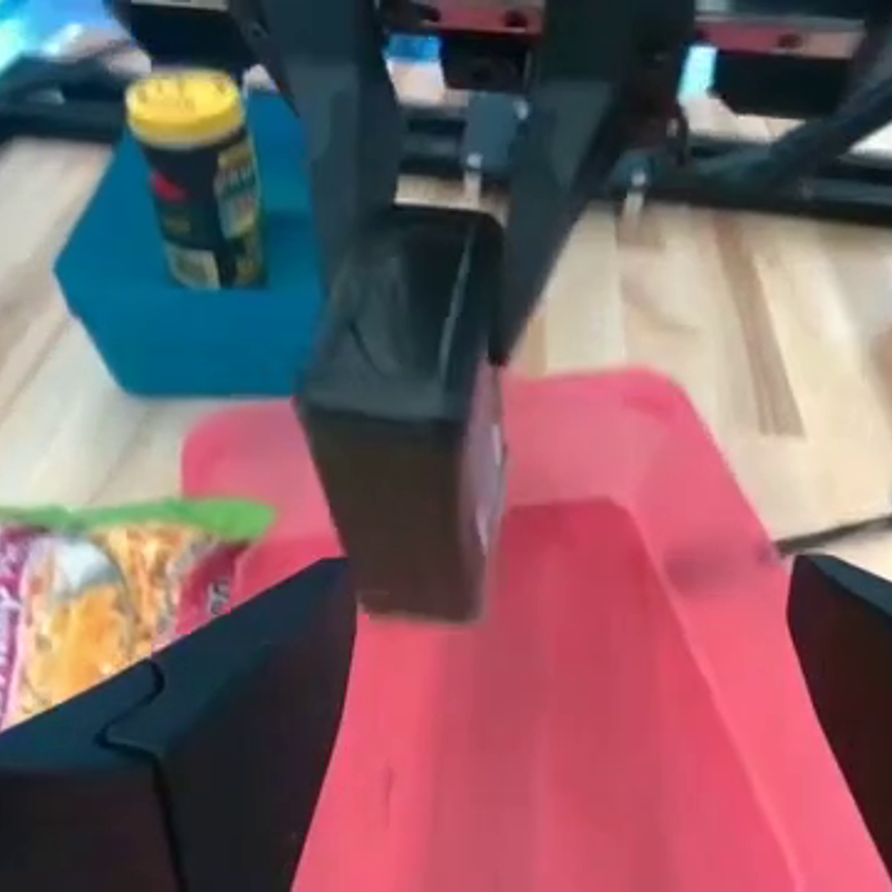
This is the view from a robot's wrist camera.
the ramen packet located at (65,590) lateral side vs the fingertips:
left
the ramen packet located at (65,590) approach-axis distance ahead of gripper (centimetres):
10.1
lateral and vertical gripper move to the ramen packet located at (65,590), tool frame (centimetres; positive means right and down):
-13.7, 5.8
